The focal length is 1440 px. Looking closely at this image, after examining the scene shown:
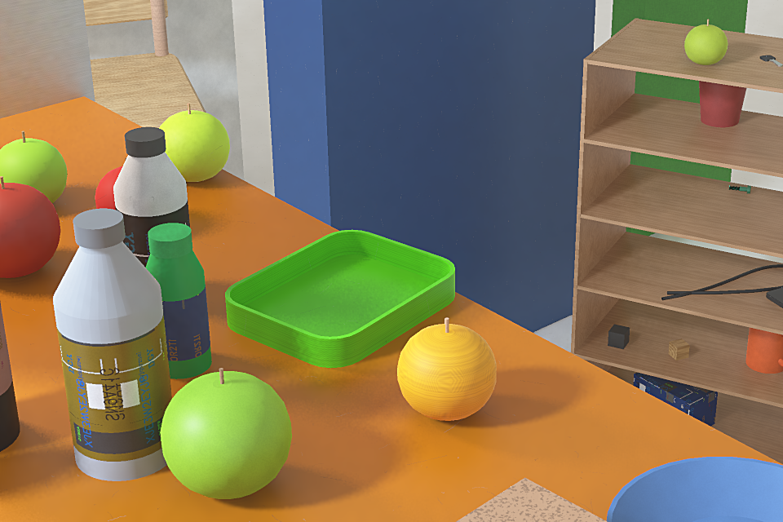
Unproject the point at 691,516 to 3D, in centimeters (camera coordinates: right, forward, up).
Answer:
(18.1, 86.8, -15.4)

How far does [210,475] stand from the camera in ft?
2.83

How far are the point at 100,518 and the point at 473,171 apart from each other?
1.75m

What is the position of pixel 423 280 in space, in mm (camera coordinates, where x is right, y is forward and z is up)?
(26, 1153, -16)

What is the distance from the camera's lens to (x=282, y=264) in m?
1.14

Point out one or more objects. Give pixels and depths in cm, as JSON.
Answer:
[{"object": "tray", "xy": [340, 298], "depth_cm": 112.9}]

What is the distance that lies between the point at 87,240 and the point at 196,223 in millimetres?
402

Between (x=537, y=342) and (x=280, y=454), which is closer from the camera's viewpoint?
(x=280, y=454)

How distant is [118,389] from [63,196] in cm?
47.1

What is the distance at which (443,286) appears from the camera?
1.11 meters

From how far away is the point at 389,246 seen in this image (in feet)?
3.85

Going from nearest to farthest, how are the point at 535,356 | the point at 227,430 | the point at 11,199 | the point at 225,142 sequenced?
1. the point at 227,430
2. the point at 535,356
3. the point at 11,199
4. the point at 225,142

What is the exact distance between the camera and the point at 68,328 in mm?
877

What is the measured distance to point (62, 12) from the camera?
150.7cm

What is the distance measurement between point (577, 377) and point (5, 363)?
393mm

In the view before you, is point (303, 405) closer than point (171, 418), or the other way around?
point (171, 418)

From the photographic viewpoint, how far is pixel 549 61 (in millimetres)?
2603

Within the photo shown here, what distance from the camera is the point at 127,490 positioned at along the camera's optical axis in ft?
2.99
